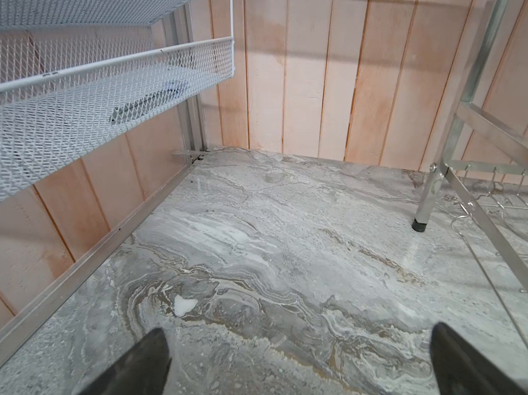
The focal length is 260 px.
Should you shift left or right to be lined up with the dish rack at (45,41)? left
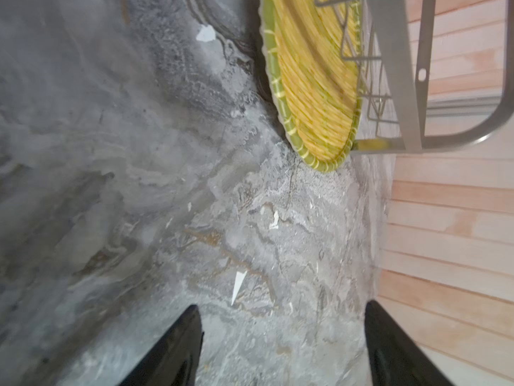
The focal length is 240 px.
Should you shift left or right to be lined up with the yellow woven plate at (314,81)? right
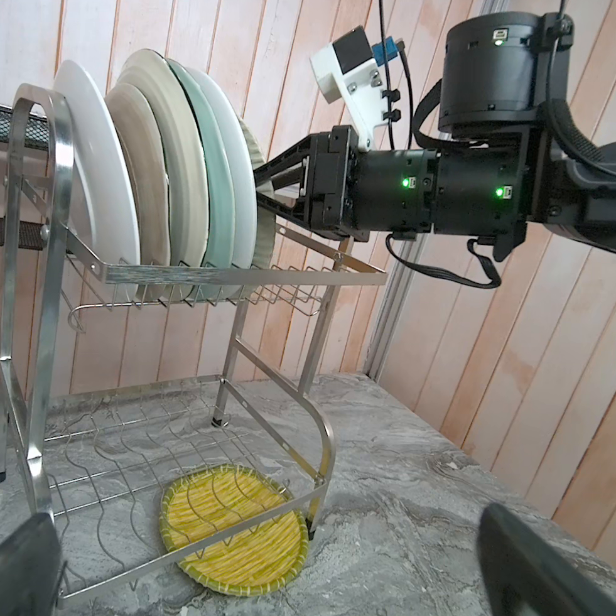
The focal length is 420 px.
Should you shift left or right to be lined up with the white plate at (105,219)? left
